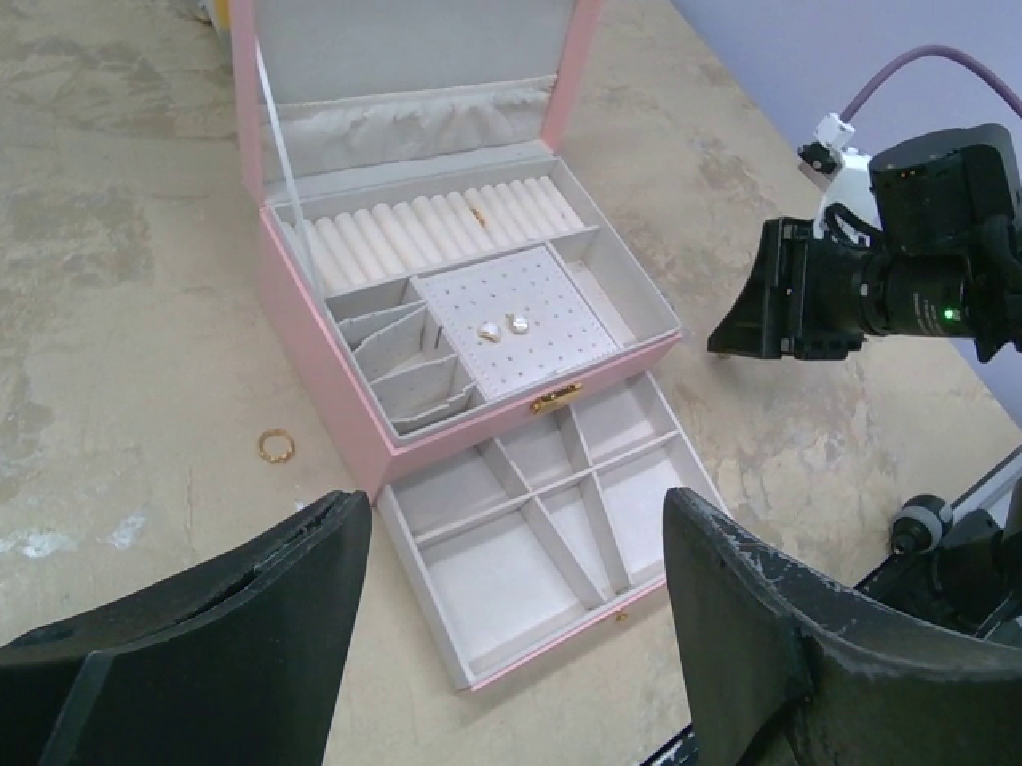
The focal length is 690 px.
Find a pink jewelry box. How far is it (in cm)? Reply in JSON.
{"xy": [476, 323], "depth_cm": 42.1}
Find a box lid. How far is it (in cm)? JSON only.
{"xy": [406, 78], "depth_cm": 41.6}
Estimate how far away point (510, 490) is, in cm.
44.1
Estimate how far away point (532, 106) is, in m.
0.492
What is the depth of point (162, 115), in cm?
49.9
